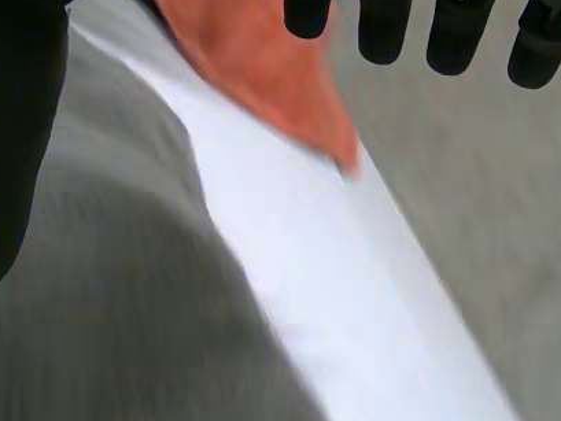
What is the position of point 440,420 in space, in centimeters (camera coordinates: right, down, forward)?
(12.7, 16.6, 41.5)

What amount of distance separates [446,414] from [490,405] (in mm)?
143

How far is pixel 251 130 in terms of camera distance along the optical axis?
473 millimetres

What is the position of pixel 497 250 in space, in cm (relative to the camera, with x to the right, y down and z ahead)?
(26.4, 4.9, 65.3)

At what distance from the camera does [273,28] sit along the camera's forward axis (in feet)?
1.610

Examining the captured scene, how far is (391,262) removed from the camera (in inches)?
22.23

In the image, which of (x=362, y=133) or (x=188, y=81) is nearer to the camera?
(x=188, y=81)

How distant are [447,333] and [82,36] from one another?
1.476 feet

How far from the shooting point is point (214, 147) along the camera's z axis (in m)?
0.399

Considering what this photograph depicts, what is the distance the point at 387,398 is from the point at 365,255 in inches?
6.60

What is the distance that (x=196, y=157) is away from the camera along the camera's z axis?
1.199 ft

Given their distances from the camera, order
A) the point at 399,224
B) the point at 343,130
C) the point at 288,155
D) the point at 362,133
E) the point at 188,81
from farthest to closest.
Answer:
the point at 362,133
the point at 399,224
the point at 343,130
the point at 288,155
the point at 188,81

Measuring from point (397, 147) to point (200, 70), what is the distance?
0.402 metres

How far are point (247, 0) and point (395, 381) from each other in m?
0.335

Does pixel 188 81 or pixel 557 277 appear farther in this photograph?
pixel 557 277

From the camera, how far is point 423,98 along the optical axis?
77.8cm

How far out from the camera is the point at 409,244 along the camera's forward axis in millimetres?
674

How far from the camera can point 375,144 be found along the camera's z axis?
80.6cm

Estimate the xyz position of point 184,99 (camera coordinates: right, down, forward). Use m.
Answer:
(-0.071, -0.082, 0.409)

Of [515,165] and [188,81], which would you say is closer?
[188,81]

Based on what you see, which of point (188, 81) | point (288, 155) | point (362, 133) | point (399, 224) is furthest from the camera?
point (362, 133)

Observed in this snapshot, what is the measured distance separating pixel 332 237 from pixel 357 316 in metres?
0.082

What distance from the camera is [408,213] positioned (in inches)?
29.21
